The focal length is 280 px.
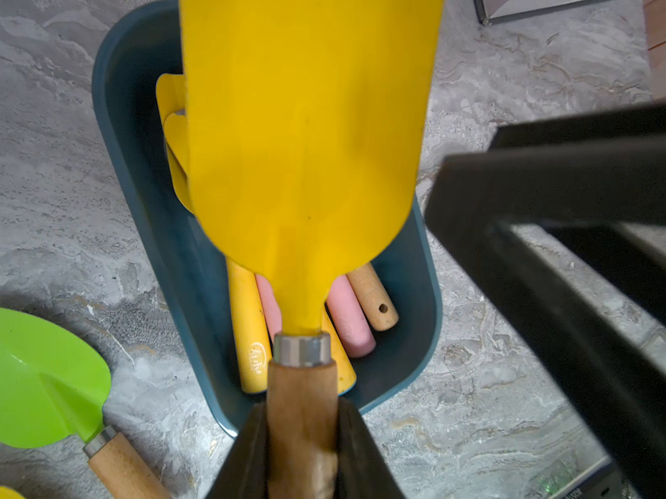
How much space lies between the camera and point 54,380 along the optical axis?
15.8 centimetres

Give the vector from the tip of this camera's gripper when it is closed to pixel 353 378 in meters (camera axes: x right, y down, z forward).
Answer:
(0.023, 0.029, 0.096)

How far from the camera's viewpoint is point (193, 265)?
19.4cm

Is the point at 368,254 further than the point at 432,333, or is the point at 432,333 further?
the point at 432,333

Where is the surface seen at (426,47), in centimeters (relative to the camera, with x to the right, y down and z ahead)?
(2.8, -5.9, 9.2)

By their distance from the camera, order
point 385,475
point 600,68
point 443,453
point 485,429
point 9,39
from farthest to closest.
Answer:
point 600,68
point 485,429
point 443,453
point 9,39
point 385,475

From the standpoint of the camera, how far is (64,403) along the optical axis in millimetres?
161

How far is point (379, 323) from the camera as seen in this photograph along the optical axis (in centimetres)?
21.2

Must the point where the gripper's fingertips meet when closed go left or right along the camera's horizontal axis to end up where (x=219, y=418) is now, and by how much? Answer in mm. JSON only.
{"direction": "left", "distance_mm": 51}

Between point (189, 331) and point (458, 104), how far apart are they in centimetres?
30.4

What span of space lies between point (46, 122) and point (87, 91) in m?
0.031

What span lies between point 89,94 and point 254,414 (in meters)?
0.218

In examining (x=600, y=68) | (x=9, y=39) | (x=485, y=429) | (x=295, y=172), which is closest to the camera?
(x=295, y=172)

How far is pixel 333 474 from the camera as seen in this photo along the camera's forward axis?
75 mm

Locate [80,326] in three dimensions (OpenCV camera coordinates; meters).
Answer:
(-0.172, 0.049, 0.170)

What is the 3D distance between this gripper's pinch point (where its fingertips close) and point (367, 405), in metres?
0.103

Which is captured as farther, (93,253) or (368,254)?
(93,253)

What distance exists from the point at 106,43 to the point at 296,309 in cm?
14.9

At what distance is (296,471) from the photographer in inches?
2.83

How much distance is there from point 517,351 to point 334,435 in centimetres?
32.5

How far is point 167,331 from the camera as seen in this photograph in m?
0.192

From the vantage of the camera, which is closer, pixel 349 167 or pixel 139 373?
pixel 349 167

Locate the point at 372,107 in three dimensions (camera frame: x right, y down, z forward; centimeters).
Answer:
(1.2, -4.2, 9.1)

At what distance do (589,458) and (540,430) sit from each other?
0.324 feet

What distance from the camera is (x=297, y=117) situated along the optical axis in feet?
0.276

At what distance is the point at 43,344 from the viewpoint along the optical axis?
0.154 m

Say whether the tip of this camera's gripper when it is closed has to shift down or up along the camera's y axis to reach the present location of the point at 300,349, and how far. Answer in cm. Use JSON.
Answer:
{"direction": "up", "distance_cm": 2.5}
